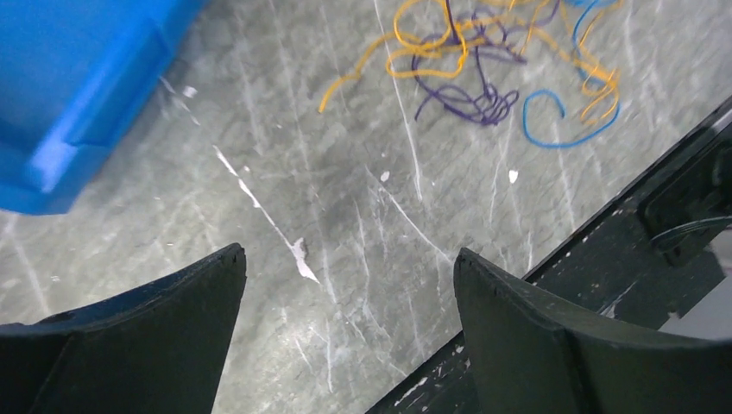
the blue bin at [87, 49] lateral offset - 165 mm left
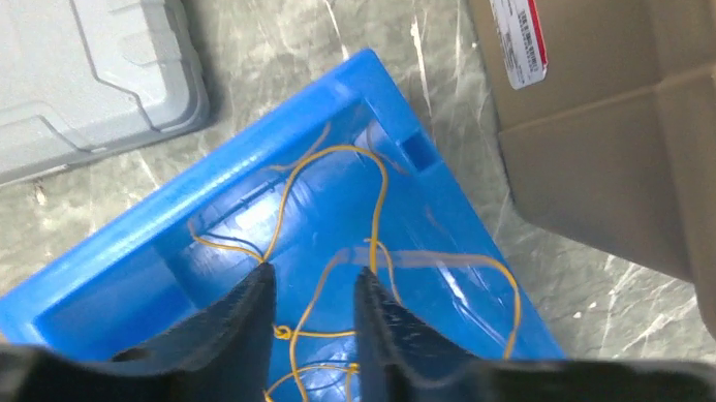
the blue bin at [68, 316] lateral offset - 89 mm left
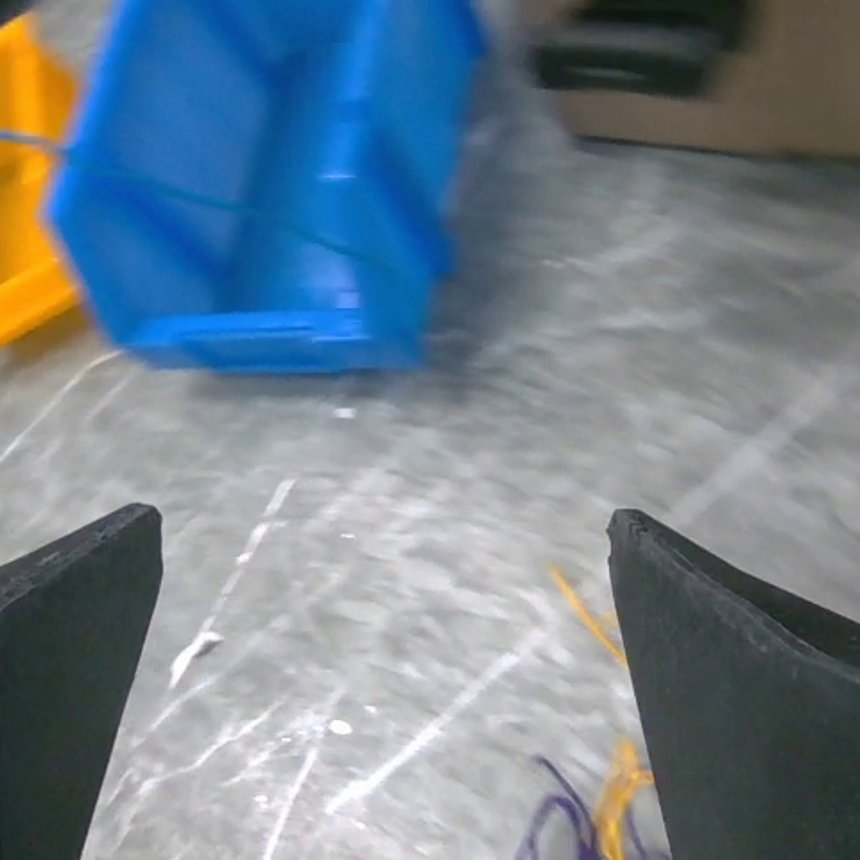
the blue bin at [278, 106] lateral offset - 76 mm left
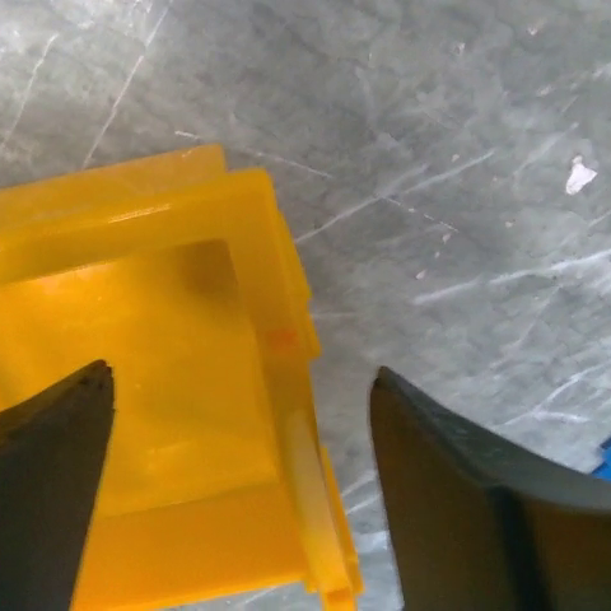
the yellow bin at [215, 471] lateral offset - 15 mm left
